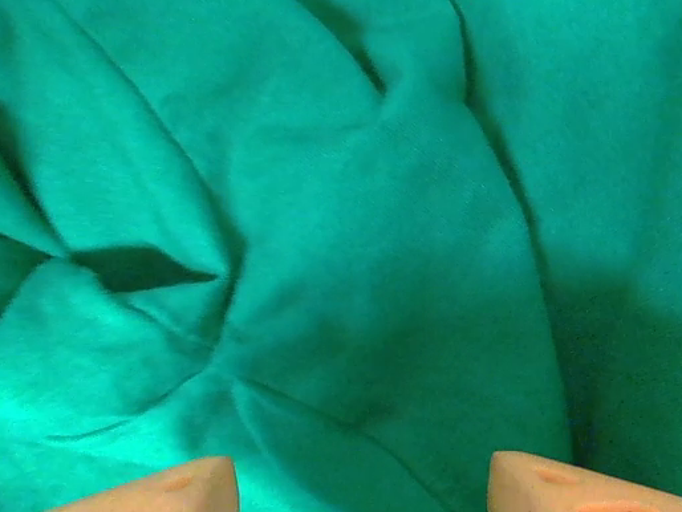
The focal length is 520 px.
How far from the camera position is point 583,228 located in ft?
0.34

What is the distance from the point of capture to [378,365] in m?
0.11

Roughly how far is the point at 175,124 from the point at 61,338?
5.9 centimetres

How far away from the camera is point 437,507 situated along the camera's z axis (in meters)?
0.10

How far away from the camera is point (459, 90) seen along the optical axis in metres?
0.11

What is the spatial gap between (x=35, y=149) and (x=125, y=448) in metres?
0.08

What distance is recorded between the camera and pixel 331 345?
113mm

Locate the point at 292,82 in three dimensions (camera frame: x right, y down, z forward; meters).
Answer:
(-0.011, -0.039, 0.118)

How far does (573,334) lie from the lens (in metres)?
0.10

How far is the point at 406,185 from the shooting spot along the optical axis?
0.11m

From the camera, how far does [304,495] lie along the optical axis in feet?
0.34

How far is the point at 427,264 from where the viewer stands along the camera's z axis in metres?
0.11

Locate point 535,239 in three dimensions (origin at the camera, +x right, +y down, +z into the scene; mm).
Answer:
(40, -3, 107)

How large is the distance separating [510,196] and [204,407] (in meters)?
0.08

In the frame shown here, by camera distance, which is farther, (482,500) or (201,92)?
(201,92)

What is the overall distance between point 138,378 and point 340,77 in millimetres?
83

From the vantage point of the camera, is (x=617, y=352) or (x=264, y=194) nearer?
(x=617, y=352)

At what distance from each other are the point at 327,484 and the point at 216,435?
29 millimetres

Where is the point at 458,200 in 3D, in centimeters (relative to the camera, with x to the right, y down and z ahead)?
(2.5, -1.1, 10.9)

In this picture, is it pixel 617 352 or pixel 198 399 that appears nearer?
pixel 617 352
